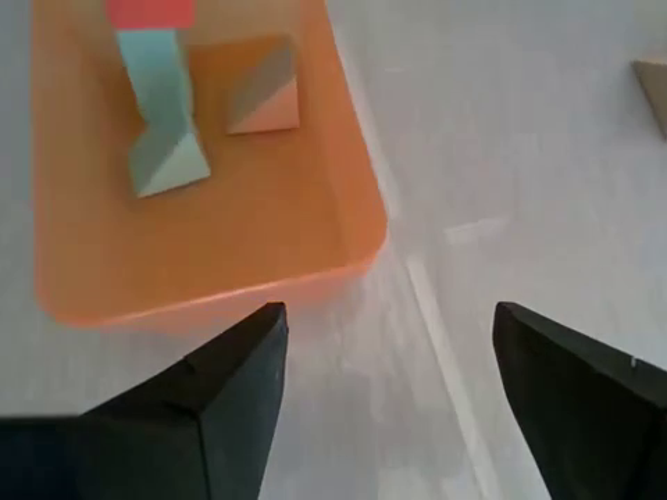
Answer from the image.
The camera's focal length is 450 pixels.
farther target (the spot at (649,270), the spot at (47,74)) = The spot at (649,270)
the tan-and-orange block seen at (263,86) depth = 23.5cm
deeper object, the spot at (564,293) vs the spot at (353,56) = The spot at (353,56)
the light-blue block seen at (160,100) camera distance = 24.9cm
